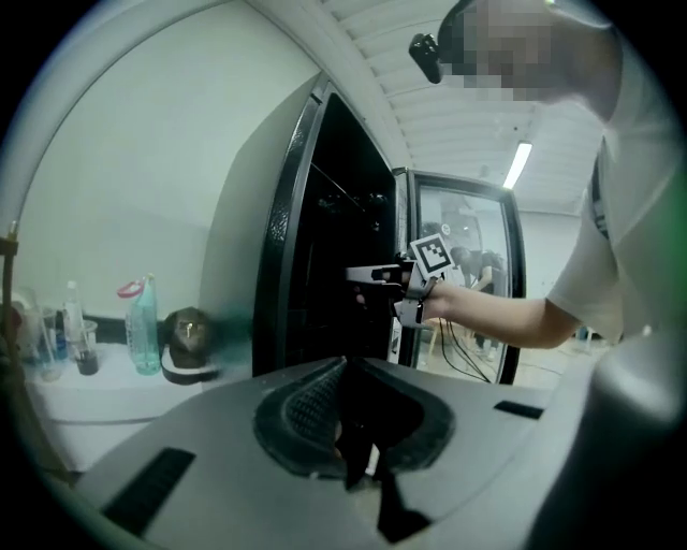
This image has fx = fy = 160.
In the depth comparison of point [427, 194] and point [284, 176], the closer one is point [284, 176].
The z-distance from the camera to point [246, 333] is 14.0 cm.
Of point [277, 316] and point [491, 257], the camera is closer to point [277, 316].
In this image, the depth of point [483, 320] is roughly 21.4 cm.
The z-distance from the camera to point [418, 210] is 43.1 cm.
